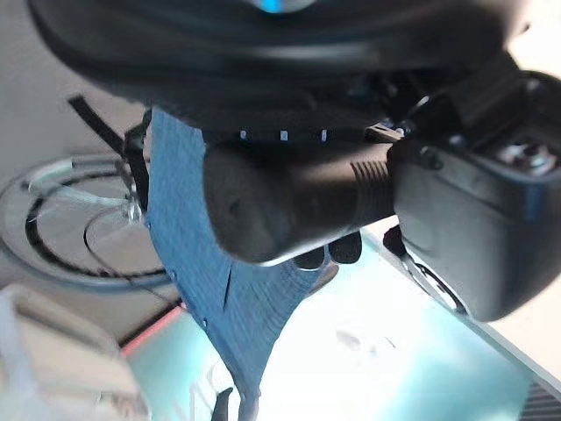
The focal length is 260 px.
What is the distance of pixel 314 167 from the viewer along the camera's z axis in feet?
0.23

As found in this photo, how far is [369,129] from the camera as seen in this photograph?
3.68 inches

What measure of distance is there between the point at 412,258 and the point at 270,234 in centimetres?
4.4

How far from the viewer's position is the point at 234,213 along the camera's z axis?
7.7cm

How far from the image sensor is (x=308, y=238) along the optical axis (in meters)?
0.07

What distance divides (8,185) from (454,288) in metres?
0.91

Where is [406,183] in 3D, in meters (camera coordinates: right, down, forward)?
(0.027, -0.009, 0.063)

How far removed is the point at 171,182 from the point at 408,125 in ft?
1.02

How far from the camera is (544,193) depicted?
0.04m

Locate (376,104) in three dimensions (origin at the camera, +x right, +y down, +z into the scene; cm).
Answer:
(2.0, -2.8, 6.4)

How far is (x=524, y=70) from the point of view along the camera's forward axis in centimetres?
4.7

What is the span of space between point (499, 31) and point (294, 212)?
2.01 inches

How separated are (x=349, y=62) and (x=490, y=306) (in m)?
0.06

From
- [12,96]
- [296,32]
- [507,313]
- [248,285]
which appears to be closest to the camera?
[296,32]

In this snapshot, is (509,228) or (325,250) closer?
(509,228)

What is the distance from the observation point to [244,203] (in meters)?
0.07

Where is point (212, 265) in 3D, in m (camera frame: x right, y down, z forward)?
(-0.088, 0.049, 0.286)

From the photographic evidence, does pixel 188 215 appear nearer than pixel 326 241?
No

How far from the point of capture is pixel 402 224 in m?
0.07

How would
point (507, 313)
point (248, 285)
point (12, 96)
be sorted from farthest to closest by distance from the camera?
1. point (12, 96)
2. point (248, 285)
3. point (507, 313)

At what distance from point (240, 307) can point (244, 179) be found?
0.23 metres

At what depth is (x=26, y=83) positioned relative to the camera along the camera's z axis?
54.0cm

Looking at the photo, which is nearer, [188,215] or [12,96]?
[188,215]
